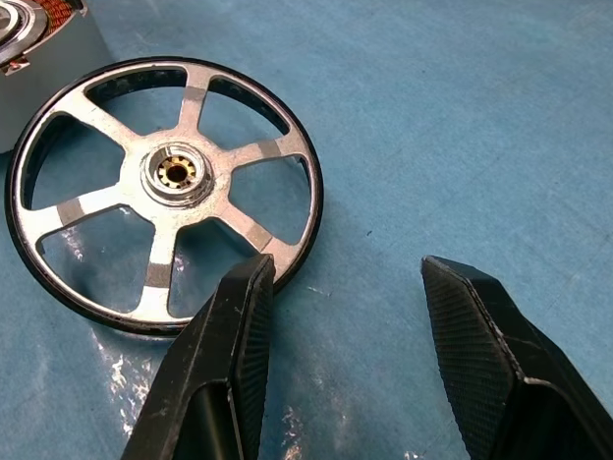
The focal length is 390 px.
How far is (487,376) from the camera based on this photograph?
6.9 cm

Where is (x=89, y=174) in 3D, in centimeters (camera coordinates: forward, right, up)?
(13.7, -7.7, 2.0)

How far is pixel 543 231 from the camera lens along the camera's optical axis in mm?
132

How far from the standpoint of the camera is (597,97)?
0.552ft

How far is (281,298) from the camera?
115 mm

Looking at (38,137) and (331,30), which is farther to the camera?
(331,30)

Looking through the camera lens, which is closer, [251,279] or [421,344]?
[251,279]

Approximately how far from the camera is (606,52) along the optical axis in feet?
0.607

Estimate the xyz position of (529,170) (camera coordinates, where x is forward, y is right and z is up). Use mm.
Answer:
(147, 85, 23)

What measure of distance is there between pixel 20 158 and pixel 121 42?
113mm

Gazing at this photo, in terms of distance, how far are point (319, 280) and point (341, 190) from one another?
37mm

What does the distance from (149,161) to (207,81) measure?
3.2 centimetres

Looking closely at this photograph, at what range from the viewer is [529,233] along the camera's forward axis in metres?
0.132

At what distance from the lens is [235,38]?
187 mm

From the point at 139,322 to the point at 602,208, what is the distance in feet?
0.509

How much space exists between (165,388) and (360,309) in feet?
0.217

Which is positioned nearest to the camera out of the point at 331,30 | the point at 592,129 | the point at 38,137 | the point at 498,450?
the point at 498,450

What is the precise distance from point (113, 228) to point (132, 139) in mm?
36

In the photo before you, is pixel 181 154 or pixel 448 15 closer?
pixel 181 154

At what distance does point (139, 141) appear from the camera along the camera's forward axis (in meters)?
0.105

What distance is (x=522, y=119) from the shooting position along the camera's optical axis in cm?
16.2

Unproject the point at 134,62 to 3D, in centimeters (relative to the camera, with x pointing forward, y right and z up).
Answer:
(11.0, -5.0, 4.8)

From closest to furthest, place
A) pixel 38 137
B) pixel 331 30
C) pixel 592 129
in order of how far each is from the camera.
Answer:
pixel 38 137 → pixel 592 129 → pixel 331 30
